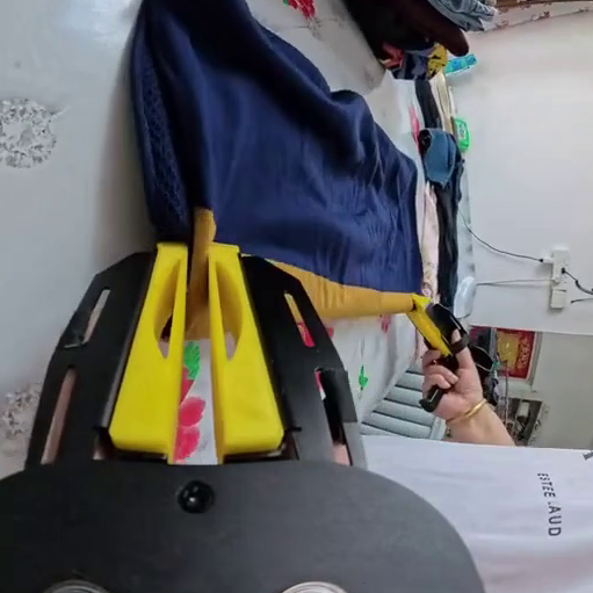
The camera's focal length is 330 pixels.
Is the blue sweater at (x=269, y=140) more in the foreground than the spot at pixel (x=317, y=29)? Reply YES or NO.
YES
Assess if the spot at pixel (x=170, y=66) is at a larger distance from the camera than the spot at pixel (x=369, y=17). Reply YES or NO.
NO
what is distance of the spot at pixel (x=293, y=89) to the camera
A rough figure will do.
about 22 centimeters
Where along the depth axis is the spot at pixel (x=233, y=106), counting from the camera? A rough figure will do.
about 18 centimeters
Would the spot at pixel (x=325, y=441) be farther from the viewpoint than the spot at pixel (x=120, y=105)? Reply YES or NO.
NO
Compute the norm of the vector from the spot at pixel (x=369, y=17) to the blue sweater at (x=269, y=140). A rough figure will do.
about 36 centimeters
